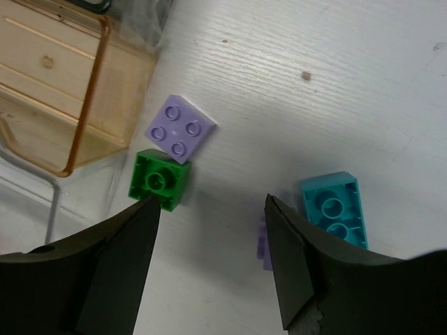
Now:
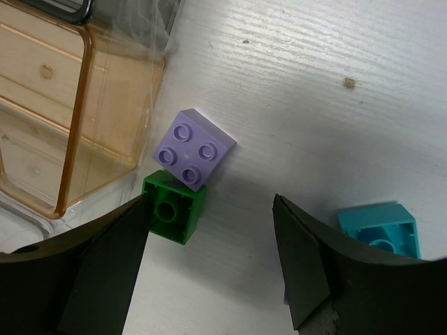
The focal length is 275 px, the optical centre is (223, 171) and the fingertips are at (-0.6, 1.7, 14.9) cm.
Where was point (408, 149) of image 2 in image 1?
[352, 129]
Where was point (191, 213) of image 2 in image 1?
[177, 183]
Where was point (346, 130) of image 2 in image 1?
[304, 113]
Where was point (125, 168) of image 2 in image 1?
[118, 147]
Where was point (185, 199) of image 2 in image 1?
[172, 170]
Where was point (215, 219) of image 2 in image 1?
[197, 190]
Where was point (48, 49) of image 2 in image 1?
[51, 42]
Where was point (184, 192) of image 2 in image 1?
[172, 164]
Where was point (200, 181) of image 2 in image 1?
[186, 154]
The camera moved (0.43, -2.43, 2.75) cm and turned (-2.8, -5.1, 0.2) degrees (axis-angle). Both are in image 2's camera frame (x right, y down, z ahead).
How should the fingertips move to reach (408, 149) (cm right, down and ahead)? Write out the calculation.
Same point in image 1: (352, 129)
Lens distortion: small
Corrected for the turn = (352, 129) rotated by (2.8, 5.1, -0.2) degrees = (384, 112)
Parallax in y = 112 − 149 = -37 px
Pixels from centre = 112 − 171 = -59 px
Depth = (focal length × move down − pixels from centre × move ahead) / parallax = (275 × (-2.43) − (-59) × 2.75) / (-37) = (-668.25 − (-162.25)) / (-37) = -506 / (-37) = 13.7 cm
Right of the camera = (x − centre x) × depth / focal length = (408 − 223) × 13.7 / 275 = 9.2 cm
Down from the camera = (y − centre y) × depth / focal length = (149 − 171) × 13.7 / 275 = -1.1 cm
From the fingertips = (right, down, depth) − fingertips = (9.2, -1.1, 13.7) − (-0.6, 1.7, 14.9) = (9.8, -2.8, -1.2) cm
Between the fingers? no
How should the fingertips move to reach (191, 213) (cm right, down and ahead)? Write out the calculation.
Same point in image 1: (177, 183)
Lens distortion: small
Corrected for the turn = (177, 183) rotated by (2.8, 5.1, -0.2) degrees = (202, 170)
Parallax in y = 170 − 213 = -43 px
Pixels from centre = 170 − 171 = -1 px
Depth = (focal length × move down − pixels from centre × move ahead) / parallax = (275 × (-2.43) − (-1) × 2.75) / (-43) = (-668.25 − (-2.75)) / (-43) = -665.5 / (-43) = 15.5 cm
Right of the camera = (x − centre x) × depth / focal length = (191 − 223) × 15.5 / 275 = -1.8 cm
Down from the camera = (y − centre y) × depth / focal length = (213 − 171) × 15.5 / 275 = 2.4 cm
From the fingertips = (right, down, depth) − fingertips = (-1.8, 2.4, 15.5) − (-0.6, 1.7, 14.9) = (-1.2, 0.7, 0.6) cm
Between the fingers? yes
